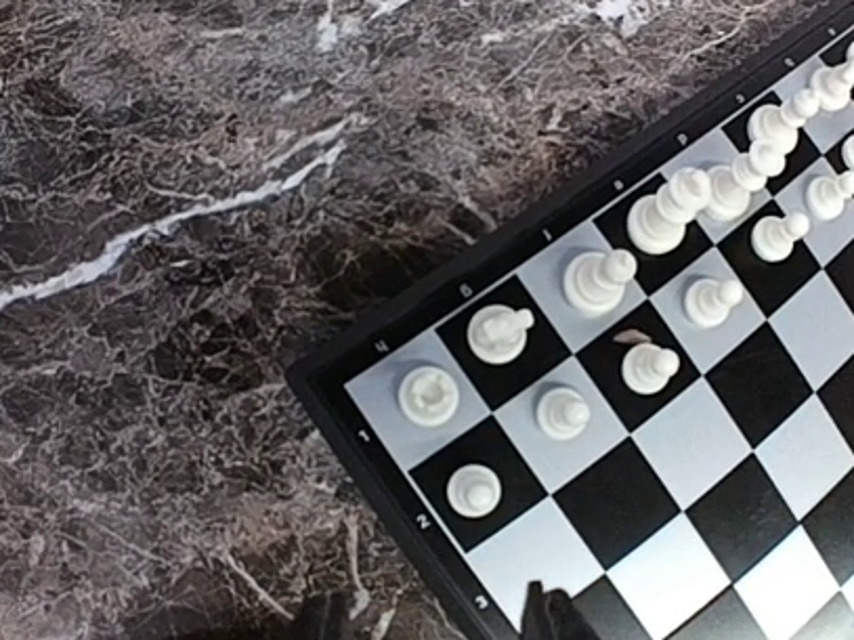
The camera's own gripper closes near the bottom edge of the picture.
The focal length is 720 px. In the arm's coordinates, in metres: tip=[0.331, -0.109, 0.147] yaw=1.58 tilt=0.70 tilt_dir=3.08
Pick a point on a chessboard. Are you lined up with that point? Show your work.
Chessboard: at (800, 538)
Going straight down, the gripper lands at: (414, 531)
Error right in the picture ≈ 0.131 m
Error up in the picture ≈ -0.014 m
Picture right, in the arm's axes = (cos(yaw), sin(yaw)) = (cos(1.58), sin(1.58)) = (-0.009, 1.000)
Picture up, in the arm's axes = (-sin(yaw), cos(yaw)) = (-1.000, -0.009)
Move = error right × picture right + error up × picture up = 0.131 × (-0.009, 1.000) + (-0.014) × (-1.000, -0.009) = (0.013, 0.131) m
New position = tip + move = (0.331, -0.109) + (0.013, 0.131) = (0.344, 0.022) m
Distance to move = √(0.013² + 0.131²) = 0.132 m
Lined up (within 0.02 m)? 0.132 ≥ 0.02, so no
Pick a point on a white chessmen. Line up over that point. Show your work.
White chessmen: at (496, 332)
Going straight down, the gripper lands at: (414, 531)
Error right in the picture ≈ 0.027 m
Error up in the picture ≈ 0.061 m
Picture right, in the arm's axes = (cos(yaw), sin(yaw)) = (cos(1.58), sin(1.58)) = (-0.009, 1.000)
Picture up, in the arm's axes = (-sin(yaw), cos(yaw)) = (-1.000, -0.009)
Move = error right × picture right + error up × picture up = 0.027 × (-0.009, 1.000) + 0.061 × (-1.000, -0.009) = (-0.061, 0.026) m
New position = tip + move = (0.331, -0.109) + (-0.061, 0.026) = (0.270, -0.083) m
Distance to move = √((-0.061)² + 0.026²) = 0.066 m
Lined up before moving (within 0.02 m)? 0.066 ≥ 0.02, so no
